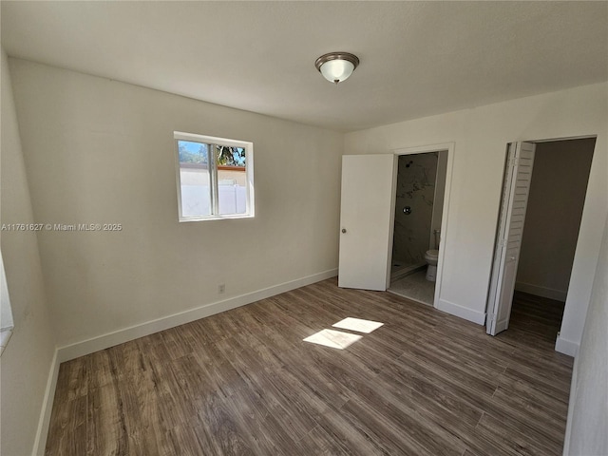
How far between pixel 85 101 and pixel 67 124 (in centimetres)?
24

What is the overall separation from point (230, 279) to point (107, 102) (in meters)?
2.05

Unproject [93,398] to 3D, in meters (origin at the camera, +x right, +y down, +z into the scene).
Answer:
(-1.46, 1.19, 1.73)

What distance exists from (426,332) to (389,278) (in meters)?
1.33

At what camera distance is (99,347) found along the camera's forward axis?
2217mm

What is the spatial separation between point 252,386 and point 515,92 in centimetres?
332

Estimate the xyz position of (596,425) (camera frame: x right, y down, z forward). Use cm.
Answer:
(105, 71, 90)

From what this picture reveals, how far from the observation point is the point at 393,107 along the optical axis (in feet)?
8.88

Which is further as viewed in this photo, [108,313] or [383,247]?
[383,247]

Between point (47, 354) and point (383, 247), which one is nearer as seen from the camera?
point (47, 354)

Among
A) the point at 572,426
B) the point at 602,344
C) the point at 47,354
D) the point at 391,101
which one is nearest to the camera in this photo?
the point at 602,344

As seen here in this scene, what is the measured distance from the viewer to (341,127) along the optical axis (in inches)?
145

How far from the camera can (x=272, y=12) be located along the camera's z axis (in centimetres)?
126

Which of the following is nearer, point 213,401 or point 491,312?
point 213,401

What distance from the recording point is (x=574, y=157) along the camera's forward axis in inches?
124

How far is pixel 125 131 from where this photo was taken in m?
2.16

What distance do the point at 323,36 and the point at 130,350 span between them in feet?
9.49

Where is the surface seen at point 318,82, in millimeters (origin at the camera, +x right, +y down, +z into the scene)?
(122, -1210, 2066)

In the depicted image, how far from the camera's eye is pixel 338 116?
3.04m

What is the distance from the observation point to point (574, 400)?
1560 millimetres

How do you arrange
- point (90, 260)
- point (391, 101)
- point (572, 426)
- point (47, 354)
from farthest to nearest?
point (391, 101), point (90, 260), point (47, 354), point (572, 426)

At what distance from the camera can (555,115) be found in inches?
85.9

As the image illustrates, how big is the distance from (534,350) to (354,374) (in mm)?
1740
